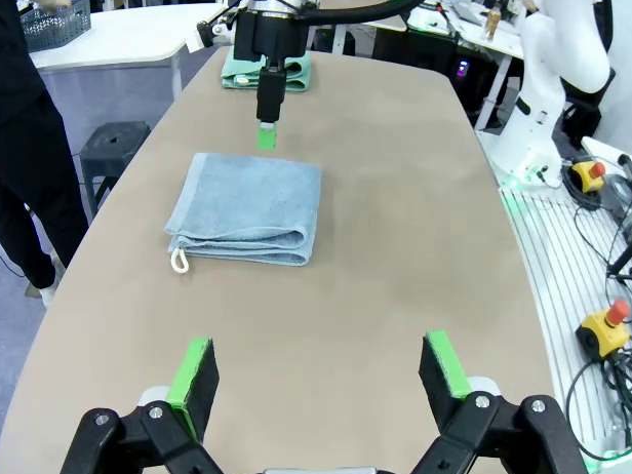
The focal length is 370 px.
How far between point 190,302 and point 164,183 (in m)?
0.208

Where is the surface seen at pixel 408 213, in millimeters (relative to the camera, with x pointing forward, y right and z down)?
(510, 130, -32)

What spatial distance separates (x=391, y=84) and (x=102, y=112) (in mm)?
2241

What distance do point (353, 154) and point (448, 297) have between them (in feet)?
0.926

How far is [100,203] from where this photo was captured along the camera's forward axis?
5.021 ft

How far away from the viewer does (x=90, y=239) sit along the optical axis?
0.426 metres

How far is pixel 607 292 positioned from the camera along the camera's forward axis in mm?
632

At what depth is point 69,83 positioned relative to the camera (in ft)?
8.228

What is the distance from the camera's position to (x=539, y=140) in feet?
2.475

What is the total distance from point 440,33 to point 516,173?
1200mm

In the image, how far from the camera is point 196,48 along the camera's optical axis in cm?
40.7

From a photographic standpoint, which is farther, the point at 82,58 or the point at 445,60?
the point at 445,60

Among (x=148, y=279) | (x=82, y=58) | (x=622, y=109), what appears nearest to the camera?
(x=148, y=279)

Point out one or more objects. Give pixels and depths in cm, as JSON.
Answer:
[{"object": "mint green towel", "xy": [248, 75], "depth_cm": 70.6}, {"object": "dark grey perforated basket", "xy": [53, 25], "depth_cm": 86.5}, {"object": "grey-blue towel", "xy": [248, 207], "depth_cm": 48.1}]

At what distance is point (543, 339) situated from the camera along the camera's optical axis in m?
0.390

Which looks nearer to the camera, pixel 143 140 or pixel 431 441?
pixel 431 441

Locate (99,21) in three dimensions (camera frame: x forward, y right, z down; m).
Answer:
(1.103, -0.846, -0.845)

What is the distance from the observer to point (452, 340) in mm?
385
